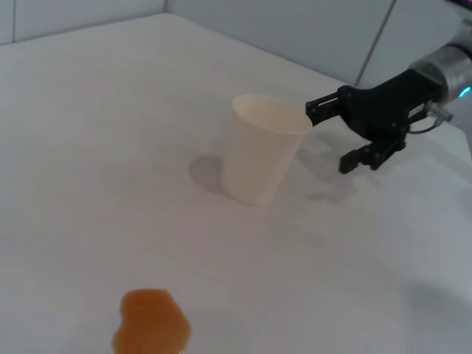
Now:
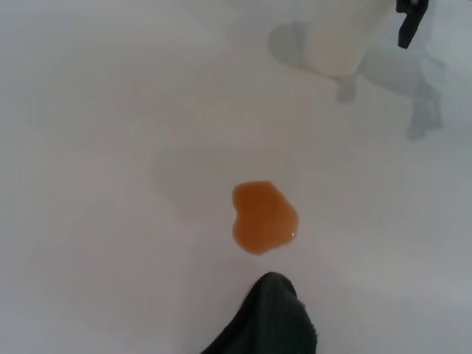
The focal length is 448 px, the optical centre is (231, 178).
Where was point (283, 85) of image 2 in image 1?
[197, 204]
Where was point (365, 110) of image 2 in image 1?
[274, 236]
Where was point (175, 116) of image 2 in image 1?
[77, 218]
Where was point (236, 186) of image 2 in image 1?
[128, 292]
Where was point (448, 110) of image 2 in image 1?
[353, 246]
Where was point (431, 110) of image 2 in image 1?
[337, 244]
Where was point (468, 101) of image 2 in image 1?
[372, 241]
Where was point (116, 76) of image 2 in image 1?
[25, 174]
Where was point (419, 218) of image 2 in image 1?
[320, 345]
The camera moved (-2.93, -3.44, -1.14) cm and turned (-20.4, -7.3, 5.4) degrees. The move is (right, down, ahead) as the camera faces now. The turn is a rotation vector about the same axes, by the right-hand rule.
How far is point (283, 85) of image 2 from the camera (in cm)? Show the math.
In image 1: (197, 204)
Lens distortion: small
Corrected for the turn = (197, 204) rotated by (20.4, 7.3, -5.4) degrees = (249, 41)
Disparity in y = 41 - 85 = -44 px
Pixels from centre = 41 - 178 = -137 px
Depth = (focal length · move down - pixels from centre · move ahead) / disparity = (448 · (-3.44) - (-137) · (-1.14)) / (-44) = (-1541.12 - 156.18) / (-44) = -1697.3 / (-44) = 38.6 cm
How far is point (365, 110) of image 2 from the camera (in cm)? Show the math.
In image 1: (274, 236)
Lens distortion: small
Corrected for the turn = (274, 236) rotated by (20.4, 7.3, -5.4) degrees = (332, 67)
Disparity in y = 67 - 110 = -43 px
Pixels from centre = 67 - 178 = -111 px
Depth = (focal length · move down - pixels from centre · move ahead) / disparity = (448 · (-3.44) - (-111) · (-1.14)) / (-43) = (-1541.12 - 126.54) / (-43) = -1667.66 / (-43) = 38.8 cm
